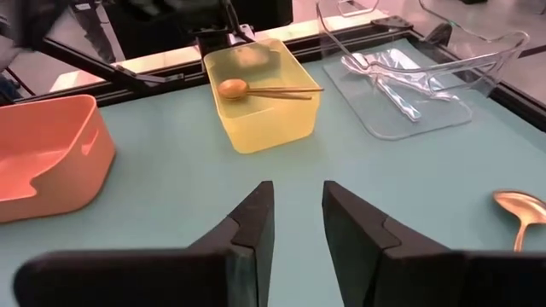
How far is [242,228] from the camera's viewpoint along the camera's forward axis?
0.069 meters

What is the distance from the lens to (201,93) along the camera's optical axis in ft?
1.591

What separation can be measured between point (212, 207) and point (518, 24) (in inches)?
119.14

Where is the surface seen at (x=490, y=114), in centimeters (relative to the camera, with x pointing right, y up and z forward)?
(29.0, 5.0, 36.5)

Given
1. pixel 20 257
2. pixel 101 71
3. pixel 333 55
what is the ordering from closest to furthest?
pixel 20 257 < pixel 101 71 < pixel 333 55

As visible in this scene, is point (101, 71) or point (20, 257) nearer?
point (20, 257)

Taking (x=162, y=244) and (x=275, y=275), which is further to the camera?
(x=162, y=244)

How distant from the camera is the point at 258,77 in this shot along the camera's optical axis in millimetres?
483

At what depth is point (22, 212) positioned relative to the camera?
1.026 feet

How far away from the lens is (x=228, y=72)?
470 mm

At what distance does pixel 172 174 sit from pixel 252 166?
10.4 cm

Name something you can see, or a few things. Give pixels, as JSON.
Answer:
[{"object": "yellow-green tray", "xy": [265, 104]}, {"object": "clear tray", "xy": [409, 81]}]

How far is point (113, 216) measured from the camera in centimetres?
32.0

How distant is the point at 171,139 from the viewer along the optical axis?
0.406 metres

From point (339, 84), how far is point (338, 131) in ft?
0.376

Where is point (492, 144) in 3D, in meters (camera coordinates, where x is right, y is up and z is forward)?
(0.264, 0.010, 0.330)

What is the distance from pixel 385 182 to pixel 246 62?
298 mm

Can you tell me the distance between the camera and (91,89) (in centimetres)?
49.4
